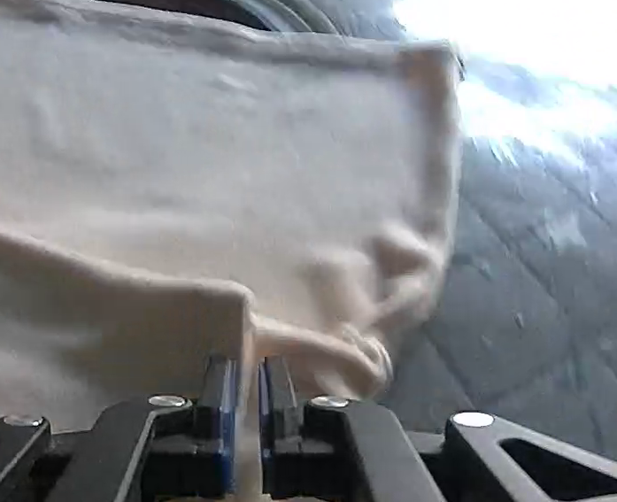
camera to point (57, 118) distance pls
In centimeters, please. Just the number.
27.7

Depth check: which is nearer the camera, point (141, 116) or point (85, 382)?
point (85, 382)

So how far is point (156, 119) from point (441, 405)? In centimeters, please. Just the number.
17.3

